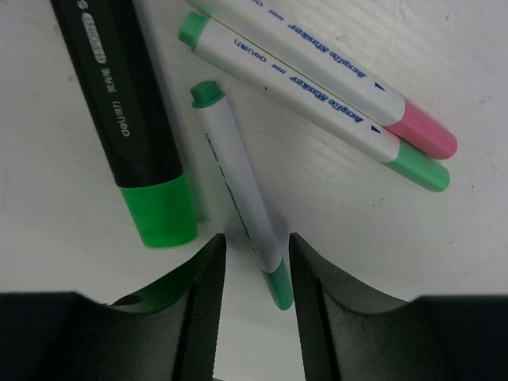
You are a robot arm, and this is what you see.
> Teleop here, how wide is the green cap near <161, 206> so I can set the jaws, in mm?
Maybe 25 mm.
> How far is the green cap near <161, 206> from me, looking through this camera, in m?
I'd say 0.128 m.
